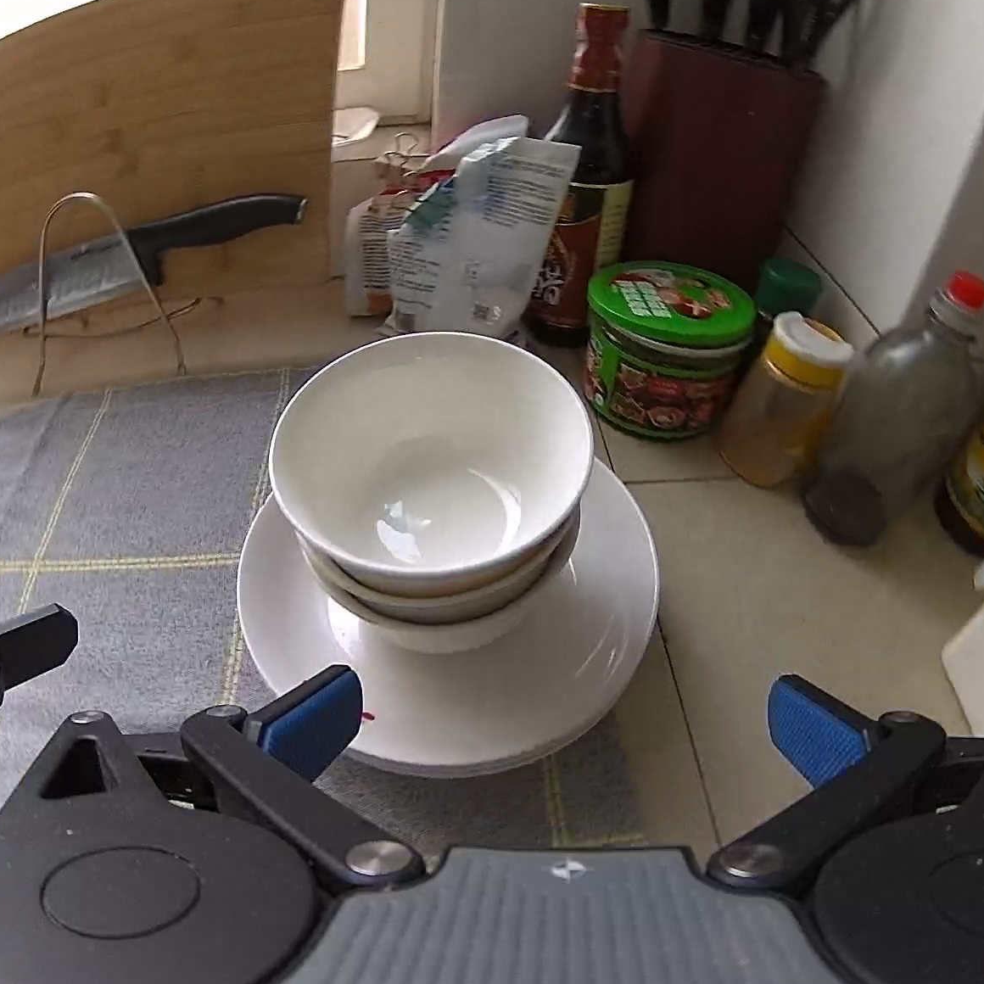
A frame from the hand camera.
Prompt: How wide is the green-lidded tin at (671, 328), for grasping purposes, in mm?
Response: 94 mm

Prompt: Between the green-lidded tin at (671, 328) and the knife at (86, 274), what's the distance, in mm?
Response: 403 mm

